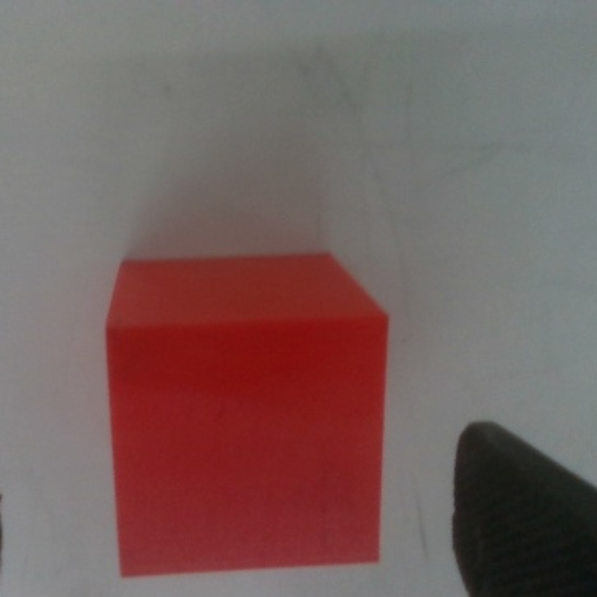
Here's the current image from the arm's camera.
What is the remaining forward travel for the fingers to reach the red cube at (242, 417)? 1.2 cm.
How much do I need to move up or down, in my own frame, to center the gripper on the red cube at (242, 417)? 0.5 cm up.
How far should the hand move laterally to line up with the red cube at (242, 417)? 0.1 cm to the right.
